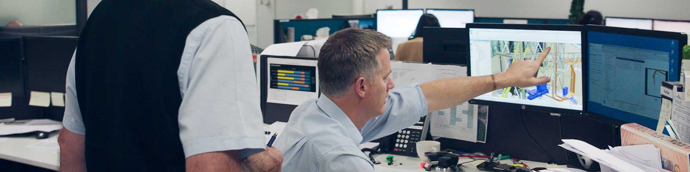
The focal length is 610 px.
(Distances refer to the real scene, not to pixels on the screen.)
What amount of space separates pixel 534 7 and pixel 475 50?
5.80m

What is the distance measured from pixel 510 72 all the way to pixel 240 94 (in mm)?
1167

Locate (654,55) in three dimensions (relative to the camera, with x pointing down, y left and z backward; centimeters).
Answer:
(-8, -79, -155)

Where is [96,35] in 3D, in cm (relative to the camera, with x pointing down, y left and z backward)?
(-9, 43, -105)

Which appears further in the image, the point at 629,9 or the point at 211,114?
the point at 629,9

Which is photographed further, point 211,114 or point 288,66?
point 288,66

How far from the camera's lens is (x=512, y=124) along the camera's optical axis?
2.25 metres

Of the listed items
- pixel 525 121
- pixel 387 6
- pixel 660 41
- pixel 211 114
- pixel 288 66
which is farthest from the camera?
pixel 387 6

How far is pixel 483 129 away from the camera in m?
2.29

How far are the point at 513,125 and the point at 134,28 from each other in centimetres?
161

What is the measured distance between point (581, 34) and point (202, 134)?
1360 mm

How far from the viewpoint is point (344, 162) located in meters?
1.42

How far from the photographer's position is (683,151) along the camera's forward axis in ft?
3.79

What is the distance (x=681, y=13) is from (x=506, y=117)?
5.20m

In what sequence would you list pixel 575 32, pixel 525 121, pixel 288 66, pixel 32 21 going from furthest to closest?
pixel 32 21, pixel 288 66, pixel 525 121, pixel 575 32

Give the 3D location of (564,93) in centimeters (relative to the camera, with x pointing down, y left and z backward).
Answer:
(2, -71, -196)

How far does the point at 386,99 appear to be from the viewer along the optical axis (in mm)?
1826

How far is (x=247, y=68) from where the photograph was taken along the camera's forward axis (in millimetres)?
952

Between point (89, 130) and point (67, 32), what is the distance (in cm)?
335

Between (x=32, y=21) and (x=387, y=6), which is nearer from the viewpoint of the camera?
(x=32, y=21)

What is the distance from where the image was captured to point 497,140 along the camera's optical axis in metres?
2.29

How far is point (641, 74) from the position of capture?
1614 mm

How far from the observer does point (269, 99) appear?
2809 millimetres
